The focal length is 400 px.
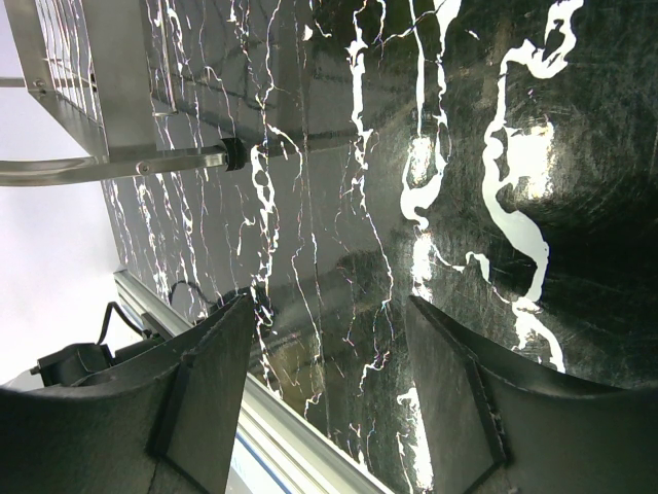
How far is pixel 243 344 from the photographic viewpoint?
133 mm

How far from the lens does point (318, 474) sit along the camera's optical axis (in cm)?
31.4

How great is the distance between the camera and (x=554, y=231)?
5.15 inches

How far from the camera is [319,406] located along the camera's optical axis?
0.930ft

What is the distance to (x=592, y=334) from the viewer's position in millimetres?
130

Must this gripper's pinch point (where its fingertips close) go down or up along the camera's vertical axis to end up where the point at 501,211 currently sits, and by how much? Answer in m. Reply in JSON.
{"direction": "up", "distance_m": 0.034}

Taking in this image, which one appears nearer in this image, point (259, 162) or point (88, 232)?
point (259, 162)

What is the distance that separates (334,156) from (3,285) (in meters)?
0.753

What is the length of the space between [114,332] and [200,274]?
502mm

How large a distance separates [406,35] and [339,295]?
0.136 metres

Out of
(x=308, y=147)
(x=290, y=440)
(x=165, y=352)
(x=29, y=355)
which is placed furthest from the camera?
(x=29, y=355)

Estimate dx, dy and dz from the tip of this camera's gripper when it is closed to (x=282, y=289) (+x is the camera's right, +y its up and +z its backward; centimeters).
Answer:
(-3.4, -0.7, -13.3)

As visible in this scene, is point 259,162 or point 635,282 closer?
point 635,282

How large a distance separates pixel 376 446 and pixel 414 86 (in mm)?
200

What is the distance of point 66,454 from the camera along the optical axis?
0.051 m

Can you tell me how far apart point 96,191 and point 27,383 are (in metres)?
0.394

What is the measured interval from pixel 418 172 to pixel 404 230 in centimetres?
2.7

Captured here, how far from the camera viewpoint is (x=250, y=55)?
0.240m

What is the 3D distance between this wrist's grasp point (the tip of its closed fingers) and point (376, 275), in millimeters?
59

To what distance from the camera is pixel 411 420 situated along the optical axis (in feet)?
0.690

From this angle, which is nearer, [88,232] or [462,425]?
[462,425]

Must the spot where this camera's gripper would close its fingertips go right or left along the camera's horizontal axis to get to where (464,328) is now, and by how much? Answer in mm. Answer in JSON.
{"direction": "right", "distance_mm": 37}

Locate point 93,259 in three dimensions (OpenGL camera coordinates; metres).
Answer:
(-0.462, -0.016, -0.768)

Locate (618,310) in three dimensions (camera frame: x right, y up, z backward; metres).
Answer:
(0.087, -0.018, -0.122)

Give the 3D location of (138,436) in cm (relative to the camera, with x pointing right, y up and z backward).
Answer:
(-3.0, -2.9, -6.2)

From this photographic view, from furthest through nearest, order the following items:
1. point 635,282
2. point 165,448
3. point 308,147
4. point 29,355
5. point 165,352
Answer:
point 29,355
point 308,147
point 635,282
point 165,352
point 165,448

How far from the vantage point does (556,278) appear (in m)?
0.134
